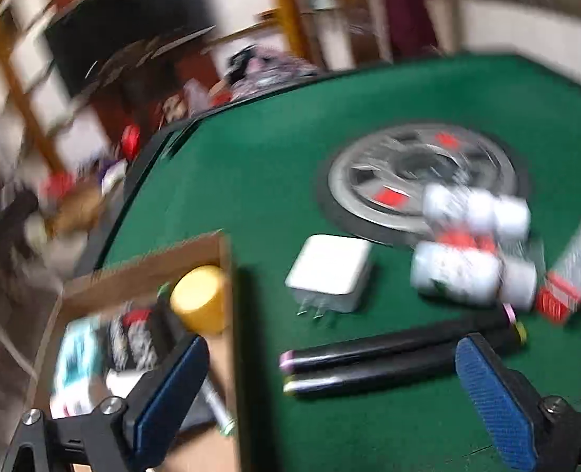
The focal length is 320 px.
how much farther is point <365, 110> compared to point <331, 405> -> About 0.280 metres further away.
What's the depth to point <429, 468>? -> 0.127 metres from the camera.
Is it more than 0.4 metres from the camera to point <253, 457>? -> No
Which has the lower depth value, point <433, 75> or point <63, 175>? -> Point <433, 75> is in front.
